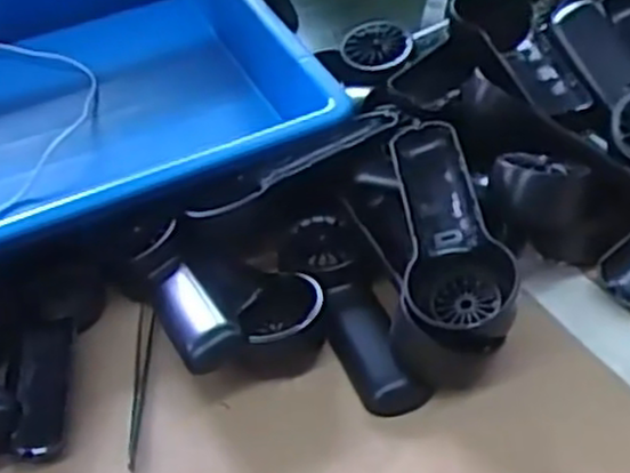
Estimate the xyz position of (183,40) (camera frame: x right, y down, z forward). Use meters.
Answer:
(-0.120, -0.175, 0.772)

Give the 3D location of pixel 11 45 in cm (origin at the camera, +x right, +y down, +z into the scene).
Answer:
(-27.3, -17.0, 76.0)

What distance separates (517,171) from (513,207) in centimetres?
2.1

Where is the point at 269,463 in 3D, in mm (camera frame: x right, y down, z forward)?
(-25, 125, 453)

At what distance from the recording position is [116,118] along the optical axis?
729mm

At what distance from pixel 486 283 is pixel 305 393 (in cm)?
12.3

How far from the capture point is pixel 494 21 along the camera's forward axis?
63.7 centimetres

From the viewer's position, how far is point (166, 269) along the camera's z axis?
0.532 metres

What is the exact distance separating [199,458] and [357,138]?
0.235m

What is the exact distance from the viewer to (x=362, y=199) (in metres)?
0.558

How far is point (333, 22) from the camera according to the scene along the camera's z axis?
877 millimetres

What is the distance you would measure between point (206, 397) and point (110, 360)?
66 mm

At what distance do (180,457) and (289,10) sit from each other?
1.671 feet

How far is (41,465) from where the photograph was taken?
459mm

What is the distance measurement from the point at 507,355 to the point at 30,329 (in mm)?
292

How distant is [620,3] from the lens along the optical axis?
1.942 feet

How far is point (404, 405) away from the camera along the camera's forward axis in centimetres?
47.5

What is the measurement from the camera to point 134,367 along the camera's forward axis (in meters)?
0.504
